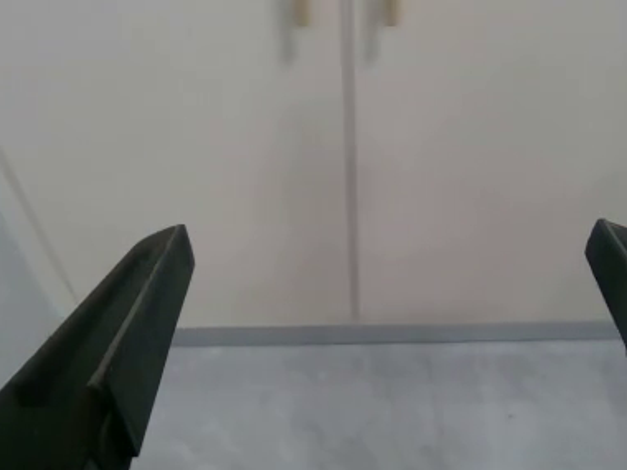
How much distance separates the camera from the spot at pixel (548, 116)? ~56 centimetres
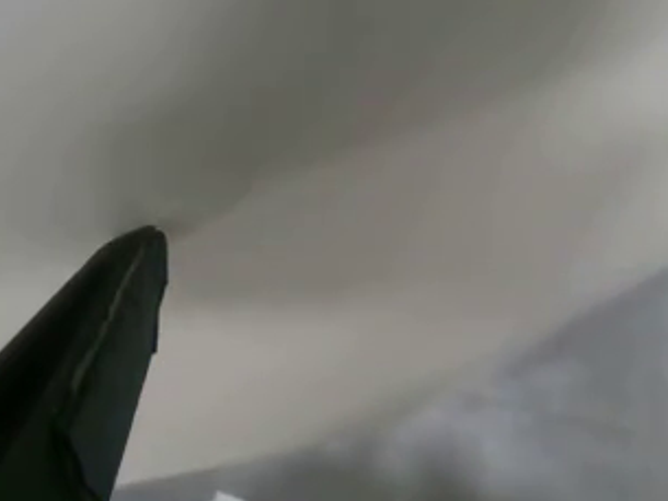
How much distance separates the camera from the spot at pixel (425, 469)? ~68 centimetres
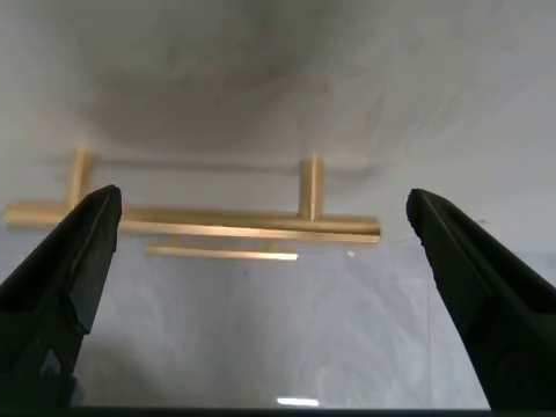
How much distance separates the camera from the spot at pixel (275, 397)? ~54 centimetres
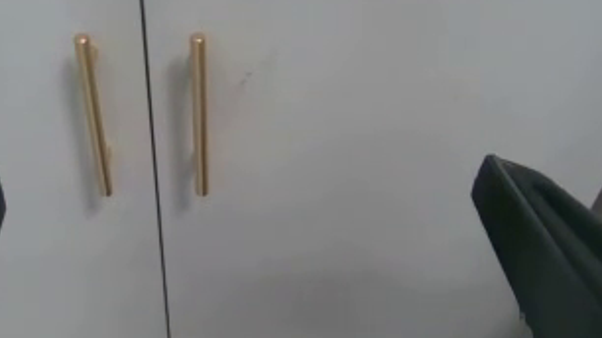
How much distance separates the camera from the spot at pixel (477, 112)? ~54 centimetres
